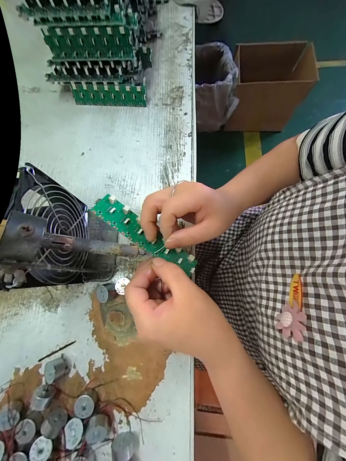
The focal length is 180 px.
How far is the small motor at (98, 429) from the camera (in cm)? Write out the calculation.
Edge pixels: (97, 414), (97, 443)
Physical size ≈ 3.5 cm
Apparent size = 443 − 414 = 29 px
Distance = focal length × physical size ÷ apparent size = 180 × 3.5 ÷ 29 = 21.7 cm
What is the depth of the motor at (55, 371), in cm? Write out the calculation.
Edge pixels: (65, 359), (46, 383)
Physical size ≈ 4.0 cm
Apparent size = √((65 − 46)² + (383 − 359)²) = 31 px
Distance = focal length × physical size ÷ apparent size = 180 × 4.0 ÷ 31 = 23.2 cm
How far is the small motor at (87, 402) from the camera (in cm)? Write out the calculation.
Edge pixels: (92, 389), (80, 419)
Physical size ≈ 4.0 cm
Apparent size = √((92 − 80)² + (419 − 389)²) = 32 px
Distance = focal length × physical size ÷ apparent size = 180 × 4.0 ÷ 32 = 22.5 cm
